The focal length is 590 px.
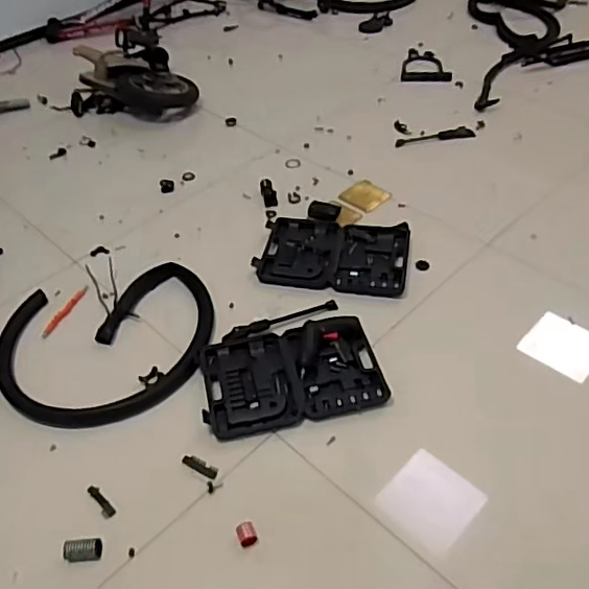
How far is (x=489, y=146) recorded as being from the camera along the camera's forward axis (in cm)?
188.3

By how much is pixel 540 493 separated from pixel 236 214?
1.049m

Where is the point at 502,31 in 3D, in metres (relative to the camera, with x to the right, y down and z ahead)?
(0.828, -1.046, 2.397)

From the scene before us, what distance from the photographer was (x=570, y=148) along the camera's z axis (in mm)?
1867

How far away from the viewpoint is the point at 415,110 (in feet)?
6.665

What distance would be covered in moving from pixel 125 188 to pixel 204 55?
91.6cm

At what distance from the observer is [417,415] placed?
1.209 m

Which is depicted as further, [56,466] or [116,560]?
[56,466]

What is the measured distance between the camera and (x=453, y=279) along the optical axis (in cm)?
148.2

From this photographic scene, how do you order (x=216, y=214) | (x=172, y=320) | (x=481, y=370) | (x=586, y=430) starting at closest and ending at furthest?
1. (x=586, y=430)
2. (x=481, y=370)
3. (x=172, y=320)
4. (x=216, y=214)

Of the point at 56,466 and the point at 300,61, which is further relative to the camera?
the point at 300,61

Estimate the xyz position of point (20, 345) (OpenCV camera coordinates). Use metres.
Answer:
(-0.649, 0.120, 1.375)

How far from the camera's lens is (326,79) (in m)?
2.226

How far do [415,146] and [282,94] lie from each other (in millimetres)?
568

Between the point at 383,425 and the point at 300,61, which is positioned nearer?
the point at 383,425

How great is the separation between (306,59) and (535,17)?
95.6cm

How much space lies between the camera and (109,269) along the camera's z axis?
5.068 ft

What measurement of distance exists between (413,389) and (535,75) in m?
1.484

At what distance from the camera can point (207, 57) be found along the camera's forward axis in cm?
241.7

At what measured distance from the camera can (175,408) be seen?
1239 mm

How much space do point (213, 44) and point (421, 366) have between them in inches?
73.09

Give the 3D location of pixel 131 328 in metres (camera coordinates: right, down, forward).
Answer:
(-0.392, 0.081, 1.402)

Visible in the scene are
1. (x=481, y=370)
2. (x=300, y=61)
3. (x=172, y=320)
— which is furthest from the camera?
(x=300, y=61)
